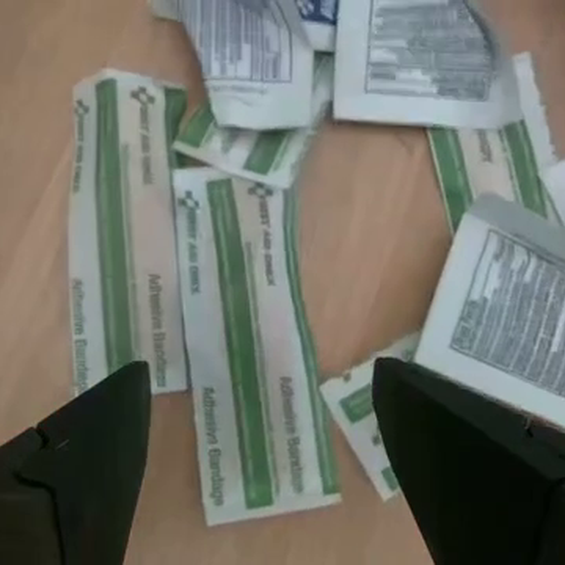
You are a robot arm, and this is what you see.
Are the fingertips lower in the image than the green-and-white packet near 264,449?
no
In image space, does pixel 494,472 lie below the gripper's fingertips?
yes
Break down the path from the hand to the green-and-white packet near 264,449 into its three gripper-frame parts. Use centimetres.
right 0.3, down 2.6, forward 0.9
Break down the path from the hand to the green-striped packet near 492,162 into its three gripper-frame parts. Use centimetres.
right 6.8, up 4.0, forward 4.8
